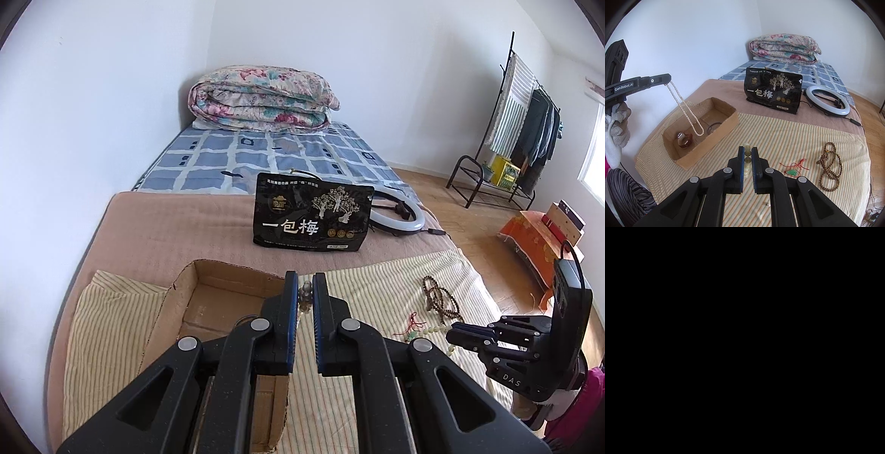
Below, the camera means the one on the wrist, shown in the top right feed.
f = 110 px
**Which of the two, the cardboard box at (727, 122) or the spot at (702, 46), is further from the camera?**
the spot at (702, 46)

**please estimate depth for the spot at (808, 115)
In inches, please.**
14.5 in

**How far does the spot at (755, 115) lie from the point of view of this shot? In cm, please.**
40.0 cm

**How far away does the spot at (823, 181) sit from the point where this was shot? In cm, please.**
19.2 cm

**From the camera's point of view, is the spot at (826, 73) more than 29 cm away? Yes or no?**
yes

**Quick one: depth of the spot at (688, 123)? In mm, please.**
392 mm

